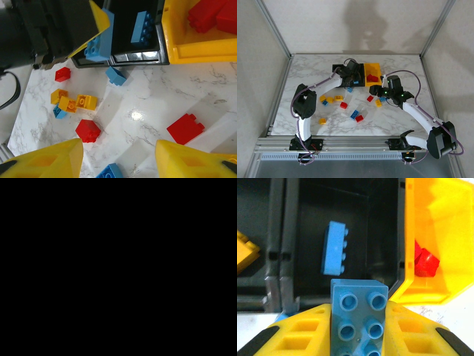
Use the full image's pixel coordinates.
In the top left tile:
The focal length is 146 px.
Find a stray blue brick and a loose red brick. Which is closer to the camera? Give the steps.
Stray blue brick: at (116, 76), depth ≈ 28.4 cm
Loose red brick: at (185, 128), depth ≈ 20.4 cm
Compare the depths: 20.4 < 28.4
Closer: loose red brick
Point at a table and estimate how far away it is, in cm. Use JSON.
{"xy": [155, 103], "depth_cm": 25.5}
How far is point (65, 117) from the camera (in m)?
0.404
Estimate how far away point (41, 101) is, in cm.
51.1
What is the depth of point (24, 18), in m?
0.114
